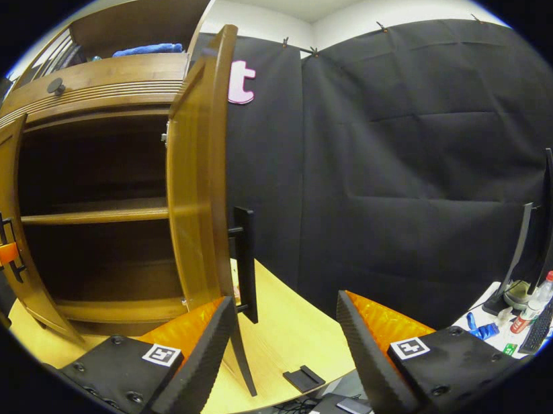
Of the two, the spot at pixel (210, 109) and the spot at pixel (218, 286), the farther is the spot at pixel (218, 286).
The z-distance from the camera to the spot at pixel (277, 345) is 44.5 cm.
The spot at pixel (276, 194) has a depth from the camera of 102.3 cm.
